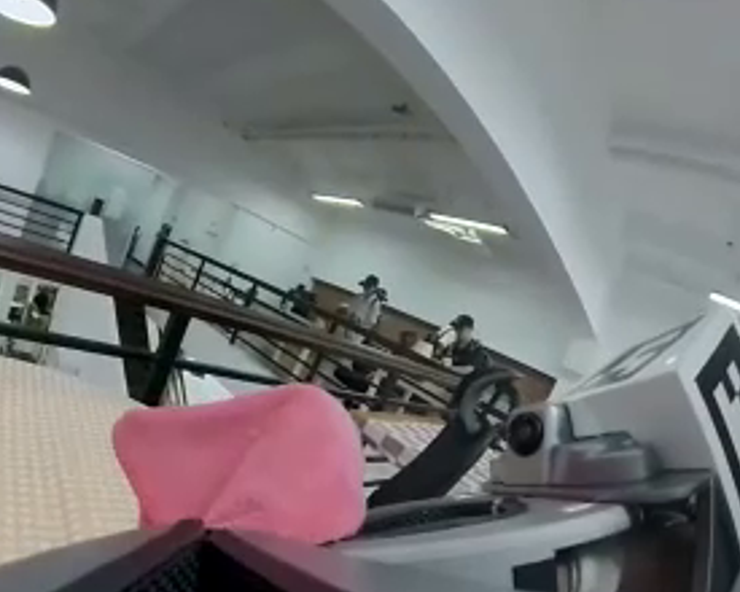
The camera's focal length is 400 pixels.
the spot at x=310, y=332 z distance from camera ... 1.60m.
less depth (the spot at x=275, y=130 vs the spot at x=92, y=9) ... The spot at x=92, y=9.
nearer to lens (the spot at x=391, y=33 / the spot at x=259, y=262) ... The spot at x=391, y=33.
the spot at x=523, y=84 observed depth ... 2.46m.
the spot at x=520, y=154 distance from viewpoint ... 2.55m.
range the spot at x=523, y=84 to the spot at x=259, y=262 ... 5.73m.
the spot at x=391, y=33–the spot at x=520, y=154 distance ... 1.27m.
